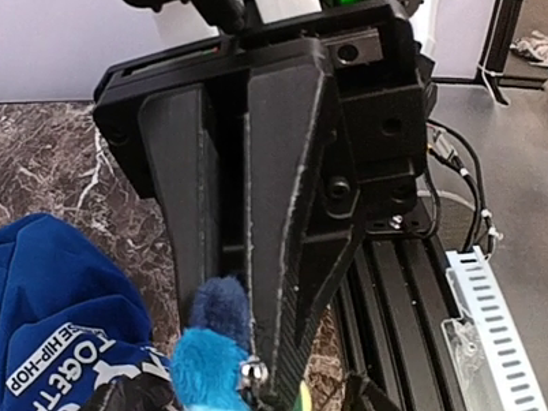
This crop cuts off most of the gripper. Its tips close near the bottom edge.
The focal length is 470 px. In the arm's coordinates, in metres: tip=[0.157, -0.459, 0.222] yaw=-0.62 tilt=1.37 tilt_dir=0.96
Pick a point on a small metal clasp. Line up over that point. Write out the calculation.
Small metal clasp: at (252, 374)
Going straight down, the gripper lands at: (226, 407)
Offset right in the image ≈ 0.006 m
Offset up in the image ≈ -0.003 m
Image right, in the arm's axes = (cos(yaw), sin(yaw)) = (cos(-0.62), sin(-0.62)) = (0.814, -0.581)
Image up, in the arm's axes = (-sin(yaw), cos(yaw)) = (0.581, 0.814)
Move = offset right * image right + offset up * image up = 0.006 * (0.814, -0.581) + (-0.003) * (0.581, 0.814) = (0.003, -0.006) m
New position = tip + move = (0.157, -0.459) + (0.003, -0.006) = (0.160, -0.465) m
Distance to move = sqrt(0.003^2 + (-0.006)^2) = 0.007 m
Lined up already (within 0.02 m)? 0.007 < 0.02, so yes
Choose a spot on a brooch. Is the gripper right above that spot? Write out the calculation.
Brooch: at (211, 402)
Going straight down, the gripper lands at: (226, 407)
Offset right in the image ≈ -0.002 m
Offset up in the image ≈ -0.010 m
Image right, in the arm's axes = (cos(yaw), sin(yaw)) = (cos(-0.62), sin(-0.62)) = (0.814, -0.581)
Image up, in the arm's axes = (-sin(yaw), cos(yaw)) = (0.581, 0.814)
Move = offset right * image right + offset up * image up = -0.002 * (0.814, -0.581) + (-0.010) * (0.581, 0.814) = (-0.007, -0.007) m
New position = tip + move = (0.157, -0.459) + (-0.007, -0.007) = (0.150, -0.466) m
Distance to move = sqrt((-0.007)^2 + (-0.007)^2) = 0.010 m
Lined up (within 0.02 m)? 0.010 < 0.02, so yes
